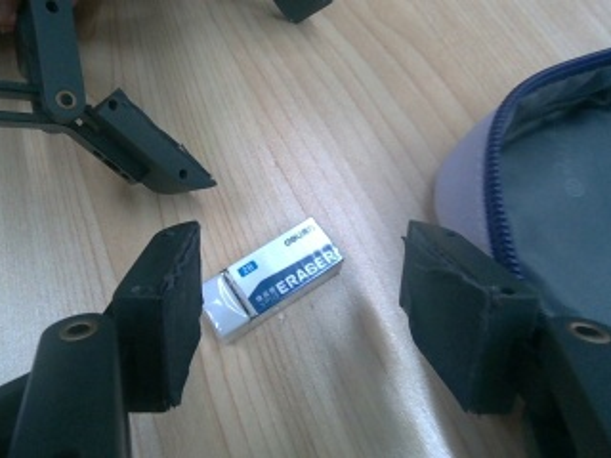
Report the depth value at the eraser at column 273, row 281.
Somewhere near 12.0 cm.
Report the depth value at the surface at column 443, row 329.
Somewhere near 8.1 cm.
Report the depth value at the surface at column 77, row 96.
Somewhere near 10.3 cm.
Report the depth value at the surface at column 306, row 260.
Somewhere near 12.3 cm.
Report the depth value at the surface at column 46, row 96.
Somewhere near 9.9 cm.
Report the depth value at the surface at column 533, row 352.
Somewhere near 7.0 cm.
